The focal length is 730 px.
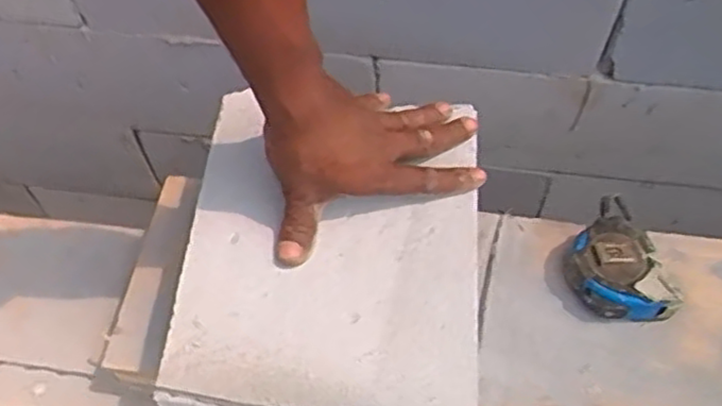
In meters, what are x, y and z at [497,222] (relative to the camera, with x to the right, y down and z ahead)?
(0.117, 0.017, 0.624)

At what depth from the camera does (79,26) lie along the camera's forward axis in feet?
2.902

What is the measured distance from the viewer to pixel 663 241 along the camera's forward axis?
61.3 centimetres

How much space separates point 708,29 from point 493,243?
1.140ft

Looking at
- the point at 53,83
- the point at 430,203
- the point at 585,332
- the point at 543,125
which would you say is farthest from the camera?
the point at 53,83

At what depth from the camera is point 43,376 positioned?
0.630 m

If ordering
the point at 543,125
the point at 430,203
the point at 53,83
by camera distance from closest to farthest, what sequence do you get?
the point at 430,203 < the point at 543,125 < the point at 53,83

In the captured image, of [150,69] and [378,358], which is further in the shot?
[150,69]

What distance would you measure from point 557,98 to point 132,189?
762mm

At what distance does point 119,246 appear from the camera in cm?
71.5

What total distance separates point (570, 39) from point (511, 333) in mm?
368

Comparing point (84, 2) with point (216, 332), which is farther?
point (84, 2)

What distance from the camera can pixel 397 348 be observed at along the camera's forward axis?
0.465m

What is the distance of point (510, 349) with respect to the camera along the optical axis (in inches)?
22.17

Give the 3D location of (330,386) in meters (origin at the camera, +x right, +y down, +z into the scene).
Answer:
(-0.019, 0.113, 0.449)

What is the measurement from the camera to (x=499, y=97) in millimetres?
884

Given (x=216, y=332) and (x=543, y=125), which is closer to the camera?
(x=216, y=332)

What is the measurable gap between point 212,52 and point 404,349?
1.893 feet

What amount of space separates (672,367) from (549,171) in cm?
48.3

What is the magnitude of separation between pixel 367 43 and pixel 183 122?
0.322 metres

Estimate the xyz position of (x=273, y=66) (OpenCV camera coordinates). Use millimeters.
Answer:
(-46, -72, 386)

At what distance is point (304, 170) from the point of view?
1.482 ft

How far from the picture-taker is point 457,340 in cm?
47.0
